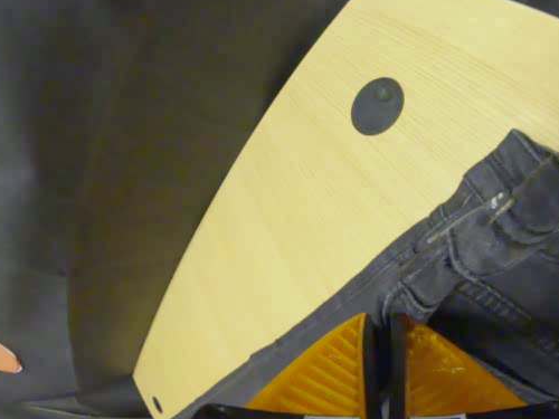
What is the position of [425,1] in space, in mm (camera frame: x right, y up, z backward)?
(126, 224, -264)

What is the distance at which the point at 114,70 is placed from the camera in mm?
294

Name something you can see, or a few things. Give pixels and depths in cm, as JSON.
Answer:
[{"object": "waist", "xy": [547, 190], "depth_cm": 15.4}]

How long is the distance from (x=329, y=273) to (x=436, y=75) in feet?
0.702

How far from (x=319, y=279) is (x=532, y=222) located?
20.2 cm

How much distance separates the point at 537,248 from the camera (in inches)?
6.09

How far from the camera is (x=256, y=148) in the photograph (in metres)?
0.434

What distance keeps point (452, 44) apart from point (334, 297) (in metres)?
0.264

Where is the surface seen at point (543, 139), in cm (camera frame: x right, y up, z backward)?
(16.4, 4.8, -17.5)

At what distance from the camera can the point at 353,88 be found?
31.9cm

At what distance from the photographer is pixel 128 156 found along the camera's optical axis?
37.5 cm

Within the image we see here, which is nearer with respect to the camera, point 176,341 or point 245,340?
point 245,340

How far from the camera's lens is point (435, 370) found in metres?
0.094

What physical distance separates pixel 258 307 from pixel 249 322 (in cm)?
3.1

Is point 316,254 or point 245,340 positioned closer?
point 316,254

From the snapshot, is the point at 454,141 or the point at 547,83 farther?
the point at 454,141

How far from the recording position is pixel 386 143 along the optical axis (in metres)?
0.280

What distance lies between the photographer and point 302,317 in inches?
13.12
